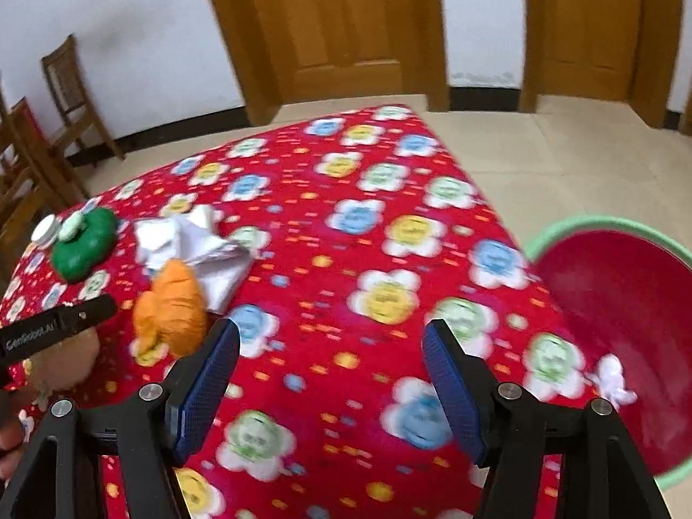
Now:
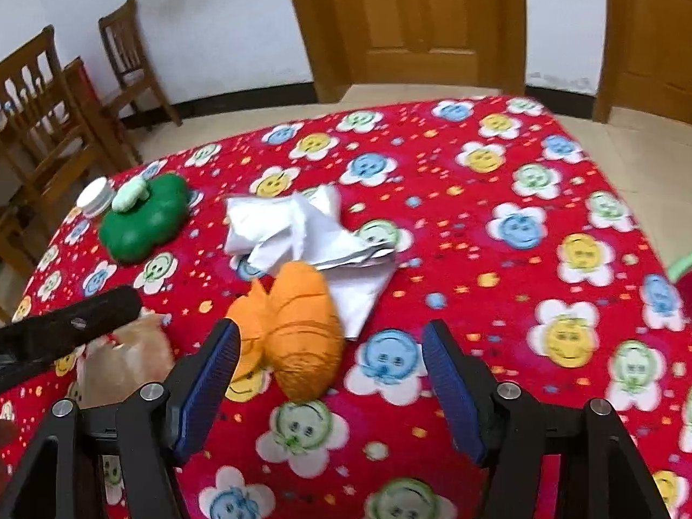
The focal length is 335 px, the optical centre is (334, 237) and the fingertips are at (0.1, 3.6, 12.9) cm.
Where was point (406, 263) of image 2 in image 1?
[261, 255]
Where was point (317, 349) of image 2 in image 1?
[185, 316]
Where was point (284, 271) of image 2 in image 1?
[164, 266]
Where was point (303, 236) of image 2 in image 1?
[177, 242]
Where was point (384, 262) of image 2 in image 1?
[238, 255]
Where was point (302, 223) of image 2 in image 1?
[175, 232]
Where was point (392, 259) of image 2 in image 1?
[246, 253]
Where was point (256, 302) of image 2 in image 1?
[152, 293]
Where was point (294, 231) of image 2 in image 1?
[173, 239]
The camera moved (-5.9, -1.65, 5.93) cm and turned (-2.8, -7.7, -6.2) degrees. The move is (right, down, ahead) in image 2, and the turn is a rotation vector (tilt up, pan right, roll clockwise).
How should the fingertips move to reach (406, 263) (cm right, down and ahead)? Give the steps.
Match in image 1: (261, 255)
Lens distortion: small
Corrected for the turn = (261, 255) rotated by (2.8, 7.7, 6.2) degrees = (306, 233)
Disparity in x = 306 - 406 = -100 px
Pixels from centre = 306 - 334 = -28 px
Depth = (focal length * move right - pixels from centre * move ahead) / disparity = (335 * (-5.9) - (-28) * 5.93) / (-100) = (-1976.5 - (-166.04)) / (-100) = -1810.46 / (-100) = 18.1 cm
Right of the camera = (x - centre x) * depth / focal length = (406 - 334) * 18.1 / 335 = 3.9 cm
Down from the camera = (y - centre y) * depth / focal length = (263 - 237) * 18.1 / 335 = 1.4 cm
From the fingertips = (right, down, depth) - fingertips = (3.9, 1.4, 18.1) - (0.1, 3.6, 12.9) = (3.8, -2.2, 5.2) cm
Is that point where the fingertips would close? no
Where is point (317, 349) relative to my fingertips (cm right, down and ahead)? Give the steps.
Match in image 1: (185, 316)
Lens distortion: too large to triangulate
Depth ≈ 12.8 cm
Right of the camera ≈ -0.7 cm
Down from the camera ≈ 4.5 cm
From the fingertips = (right, down, depth) - fingertips = (-0.7, 4.5, 12.8) - (0.1, 3.6, 12.9) = (-0.8, 0.9, -0.1) cm
Is that point where the fingertips would close? yes
